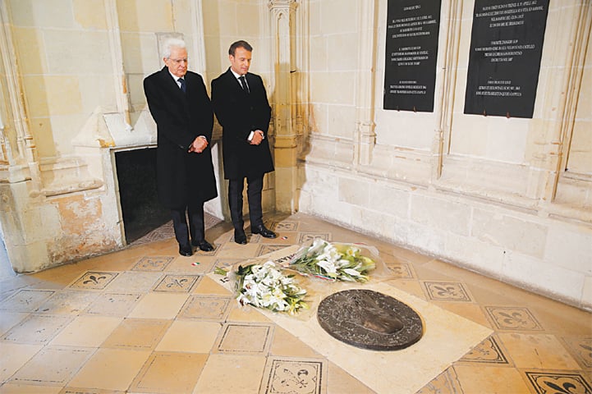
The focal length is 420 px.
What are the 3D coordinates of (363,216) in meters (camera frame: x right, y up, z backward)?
(0.66, -0.19, -4.13)

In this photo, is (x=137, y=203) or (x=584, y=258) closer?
(x=584, y=258)

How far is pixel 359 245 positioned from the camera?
3555 mm

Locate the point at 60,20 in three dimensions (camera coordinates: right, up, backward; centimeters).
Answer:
(-182, 137, -326)

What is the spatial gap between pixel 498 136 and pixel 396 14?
1380 mm

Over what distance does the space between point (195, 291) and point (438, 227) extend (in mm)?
2010

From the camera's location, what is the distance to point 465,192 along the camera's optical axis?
3.27 m

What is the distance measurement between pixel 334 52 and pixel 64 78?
2.43 m

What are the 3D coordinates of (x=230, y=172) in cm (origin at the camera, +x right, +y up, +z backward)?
(-58, 22, -375)

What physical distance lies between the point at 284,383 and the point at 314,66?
10.8ft

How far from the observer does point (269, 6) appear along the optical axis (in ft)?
14.0

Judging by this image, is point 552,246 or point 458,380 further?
point 552,246

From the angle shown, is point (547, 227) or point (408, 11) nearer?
point (547, 227)

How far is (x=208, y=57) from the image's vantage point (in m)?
4.09

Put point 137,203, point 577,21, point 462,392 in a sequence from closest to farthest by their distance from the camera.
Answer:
point 462,392, point 577,21, point 137,203

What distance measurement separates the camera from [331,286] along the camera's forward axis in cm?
305

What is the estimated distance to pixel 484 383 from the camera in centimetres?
208

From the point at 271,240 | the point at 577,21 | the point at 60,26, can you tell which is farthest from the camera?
the point at 271,240

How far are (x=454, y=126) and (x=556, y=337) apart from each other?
168 cm

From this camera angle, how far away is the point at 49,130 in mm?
3404

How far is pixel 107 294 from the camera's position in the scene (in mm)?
3037

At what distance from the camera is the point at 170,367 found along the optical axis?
2250 millimetres

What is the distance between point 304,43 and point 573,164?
275 cm
